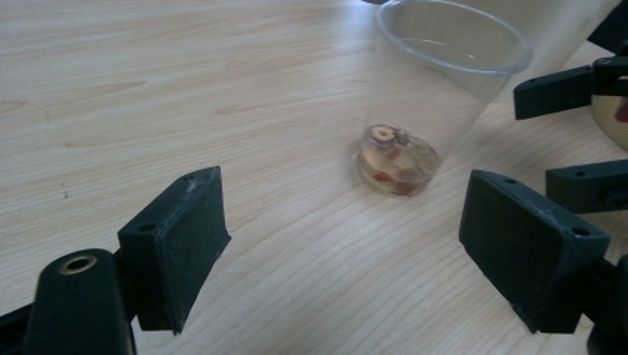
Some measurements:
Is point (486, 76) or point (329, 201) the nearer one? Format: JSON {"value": "point (486, 76)"}
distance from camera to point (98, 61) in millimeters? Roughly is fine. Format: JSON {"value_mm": 249}
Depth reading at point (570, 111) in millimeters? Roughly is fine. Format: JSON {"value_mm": 306}
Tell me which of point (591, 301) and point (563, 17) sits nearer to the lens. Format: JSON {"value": "point (591, 301)"}
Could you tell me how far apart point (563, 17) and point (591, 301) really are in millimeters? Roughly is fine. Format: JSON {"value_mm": 267}
